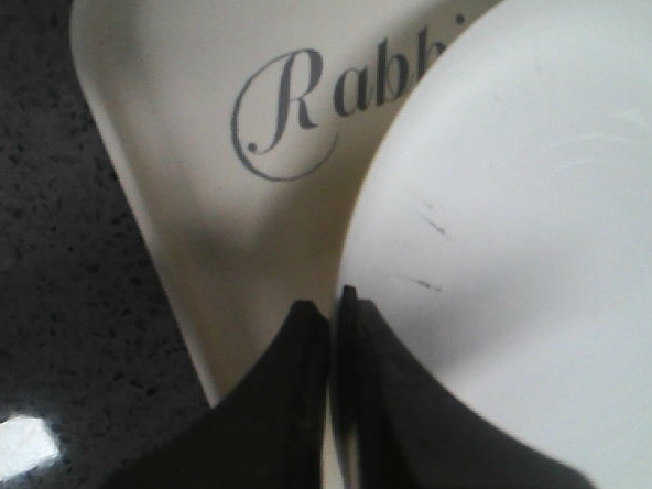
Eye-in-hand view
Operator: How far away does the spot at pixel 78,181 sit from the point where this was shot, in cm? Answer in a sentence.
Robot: Relative to the camera, the spot at pixel 78,181 sits at a depth of 12.9 cm.
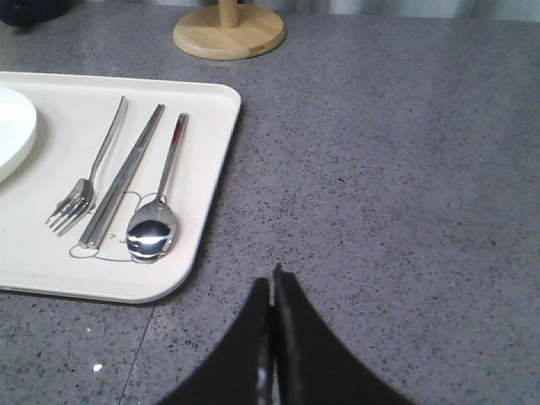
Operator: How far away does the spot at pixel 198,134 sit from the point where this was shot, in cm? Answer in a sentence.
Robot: Relative to the camera, the spot at pixel 198,134 sits at a depth of 41.2 cm.
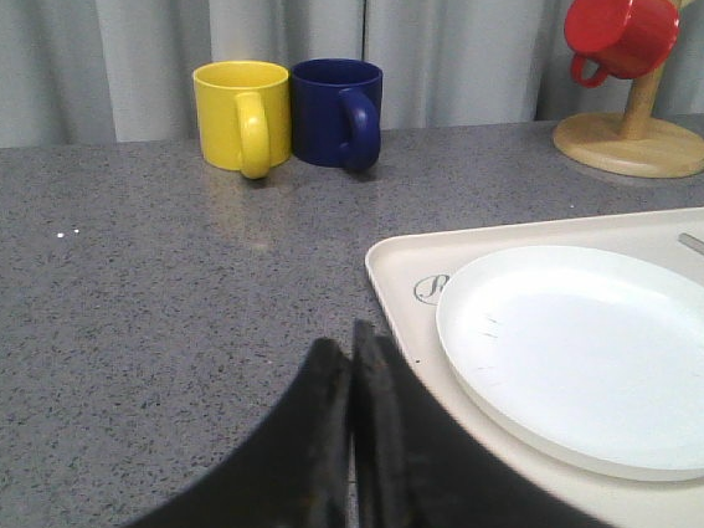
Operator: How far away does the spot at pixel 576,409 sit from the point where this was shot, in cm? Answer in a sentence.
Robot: Relative to the camera, the spot at pixel 576,409 sits at a depth of 32.8 cm.
